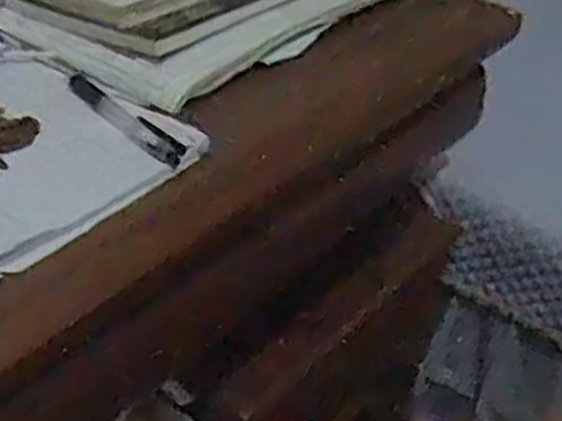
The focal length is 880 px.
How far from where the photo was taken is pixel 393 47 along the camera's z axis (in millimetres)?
750

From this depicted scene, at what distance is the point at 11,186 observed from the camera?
0.497 m

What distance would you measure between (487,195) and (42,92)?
0.448m

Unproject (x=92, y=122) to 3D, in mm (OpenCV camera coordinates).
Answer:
(-121, -57, 555)

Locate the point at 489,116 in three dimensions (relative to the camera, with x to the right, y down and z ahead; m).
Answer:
(0.185, -0.084, 0.803)

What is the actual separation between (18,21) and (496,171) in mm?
451

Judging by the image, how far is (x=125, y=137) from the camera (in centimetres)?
53.4

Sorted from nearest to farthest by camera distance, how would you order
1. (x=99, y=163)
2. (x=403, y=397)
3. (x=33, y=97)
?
1. (x=99, y=163)
2. (x=33, y=97)
3. (x=403, y=397)

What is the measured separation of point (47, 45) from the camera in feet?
2.061

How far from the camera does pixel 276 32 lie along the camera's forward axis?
0.635m

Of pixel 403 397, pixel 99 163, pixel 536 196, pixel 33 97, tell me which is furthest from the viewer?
pixel 403 397

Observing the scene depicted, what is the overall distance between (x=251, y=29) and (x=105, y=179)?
18.5 cm

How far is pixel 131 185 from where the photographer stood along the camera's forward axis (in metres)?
0.498

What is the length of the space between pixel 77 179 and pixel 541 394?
0.571 metres

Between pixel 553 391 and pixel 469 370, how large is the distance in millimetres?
82

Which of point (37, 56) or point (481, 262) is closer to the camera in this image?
point (37, 56)

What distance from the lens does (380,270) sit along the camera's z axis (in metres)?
0.910

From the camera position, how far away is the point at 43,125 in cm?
55.0

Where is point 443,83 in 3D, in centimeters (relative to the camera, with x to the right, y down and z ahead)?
(13.8, -10.9, 77.1)

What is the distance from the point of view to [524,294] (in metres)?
0.869

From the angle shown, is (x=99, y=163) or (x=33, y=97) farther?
(x=33, y=97)

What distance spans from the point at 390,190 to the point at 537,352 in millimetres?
211

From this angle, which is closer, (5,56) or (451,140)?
(5,56)
